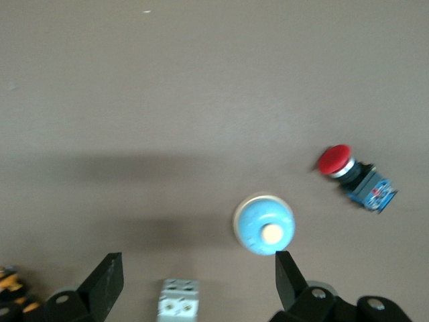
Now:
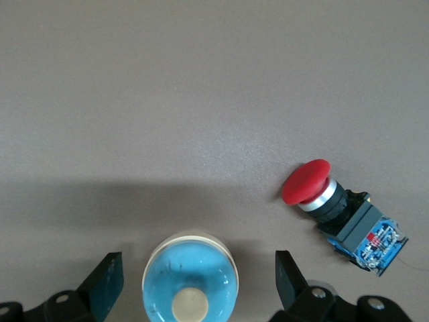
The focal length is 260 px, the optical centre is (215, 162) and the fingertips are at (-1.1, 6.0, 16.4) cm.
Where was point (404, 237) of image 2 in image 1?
[395, 189]
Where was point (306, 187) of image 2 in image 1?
[335, 163]
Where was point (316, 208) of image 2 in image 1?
[341, 175]
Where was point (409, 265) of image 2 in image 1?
[398, 206]
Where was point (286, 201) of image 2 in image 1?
[322, 172]
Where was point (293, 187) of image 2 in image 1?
[327, 163]
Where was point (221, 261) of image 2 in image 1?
[284, 209]
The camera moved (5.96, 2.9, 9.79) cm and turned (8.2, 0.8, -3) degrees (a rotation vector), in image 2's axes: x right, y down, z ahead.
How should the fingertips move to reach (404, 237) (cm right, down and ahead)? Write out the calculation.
Match in image 1: (395, 189)
Lens distortion: small, but there's too little parallax to triangulate reliably
Estimated depth ≈ 16.7 cm
Right of the camera ≈ 12.3 cm
Down from the camera ≈ 4.9 cm
Offset = (right, down, depth) - fingertips = (12.3, 4.9, 16.7) - (-1.1, 6.0, 16.4) = (13.4, -1.1, 0.3) cm
Between the fingers? no
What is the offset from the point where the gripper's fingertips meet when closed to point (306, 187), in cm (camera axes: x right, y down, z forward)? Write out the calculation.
Match in image 1: (335, 163)
Lens distortion: small
Corrected for the turn = (335, 163) rotated by (-8.2, -0.8, 3) degrees = (331, 207)
Disparity in x = 331 - 306 = 25 px
Pixels from centre = 331 - 215 = 116 px
Depth = (focal length × move right - pixels from centre × move ahead) / disparity = (260 × 5.96 - 116 × 9.79) / 25 = (1549.6 - 1135.64) / 25 = 413.96 / 25 = 16.6 cm
Right of the camera = (x - centre x) × depth / focal length = (306 - 215) × 16.6 / 260 = 5.8 cm
Down from the camera = (y - centre y) × depth / focal length = (187 - 162) × 16.6 / 260 = 1.6 cm
Offset = (right, down, depth) - fingertips = (5.8, 1.6, 16.6) - (-1.1, 6.0, 16.4) = (6.9, -4.4, 0.2) cm
Between the fingers? no
